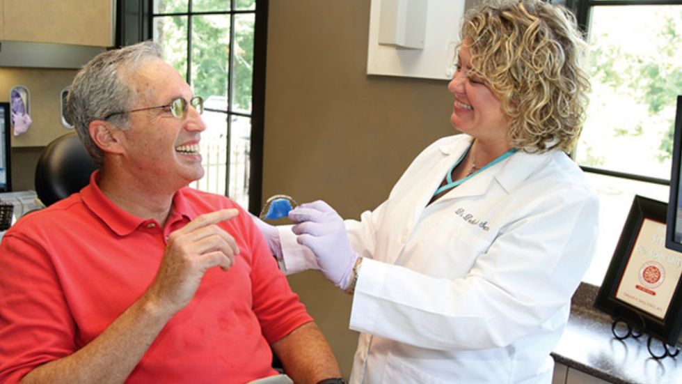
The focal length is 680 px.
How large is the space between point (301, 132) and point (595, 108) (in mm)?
1131

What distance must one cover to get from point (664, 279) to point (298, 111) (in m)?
1.49

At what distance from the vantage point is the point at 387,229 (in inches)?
64.2

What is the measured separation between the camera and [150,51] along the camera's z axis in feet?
5.07

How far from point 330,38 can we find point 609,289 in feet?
4.40

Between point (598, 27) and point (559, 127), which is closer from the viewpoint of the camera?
point (559, 127)

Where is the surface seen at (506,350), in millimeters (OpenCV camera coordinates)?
(347, 332, 1431)

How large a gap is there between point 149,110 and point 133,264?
336mm

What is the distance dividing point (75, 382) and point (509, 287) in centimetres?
82

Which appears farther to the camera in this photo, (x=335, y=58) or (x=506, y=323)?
(x=335, y=58)

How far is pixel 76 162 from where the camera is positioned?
195 centimetres

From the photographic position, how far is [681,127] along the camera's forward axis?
1609 millimetres

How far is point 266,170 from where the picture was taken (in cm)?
293

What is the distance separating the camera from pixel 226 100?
129 inches

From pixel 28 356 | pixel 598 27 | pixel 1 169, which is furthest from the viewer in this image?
pixel 1 169

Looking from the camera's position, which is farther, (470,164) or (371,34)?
(371,34)

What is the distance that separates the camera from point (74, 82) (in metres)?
1.49

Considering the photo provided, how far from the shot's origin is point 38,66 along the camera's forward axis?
3.44 meters

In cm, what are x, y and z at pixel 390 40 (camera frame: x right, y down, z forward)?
(16, -49, 219)

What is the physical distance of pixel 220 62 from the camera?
329 cm

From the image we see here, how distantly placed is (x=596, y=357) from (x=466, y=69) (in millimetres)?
855

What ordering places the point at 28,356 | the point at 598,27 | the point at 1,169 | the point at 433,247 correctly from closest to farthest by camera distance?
the point at 28,356, the point at 433,247, the point at 598,27, the point at 1,169

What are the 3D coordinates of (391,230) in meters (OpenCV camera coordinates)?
(0.12, 0.09, 1.60)
